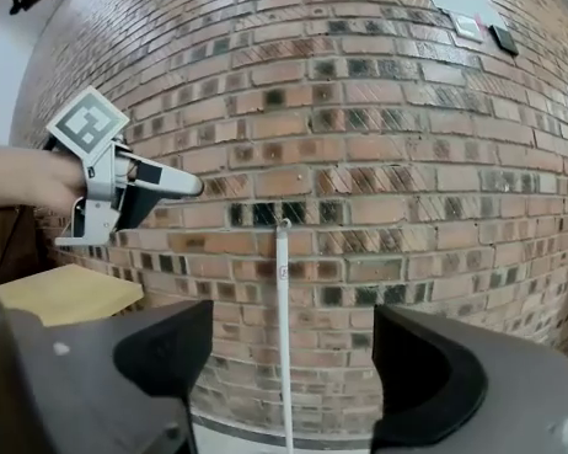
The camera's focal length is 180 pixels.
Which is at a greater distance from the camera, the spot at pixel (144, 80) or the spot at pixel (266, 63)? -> The spot at pixel (144, 80).
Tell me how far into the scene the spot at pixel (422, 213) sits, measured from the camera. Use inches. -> 12.2 inches.
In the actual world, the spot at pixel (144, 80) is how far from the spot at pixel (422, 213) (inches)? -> 31.3 inches.
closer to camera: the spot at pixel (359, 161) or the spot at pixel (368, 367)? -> The spot at pixel (359, 161).
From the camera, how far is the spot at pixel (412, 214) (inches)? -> 12.4 inches.
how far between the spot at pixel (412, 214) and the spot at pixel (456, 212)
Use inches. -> 4.1 inches.
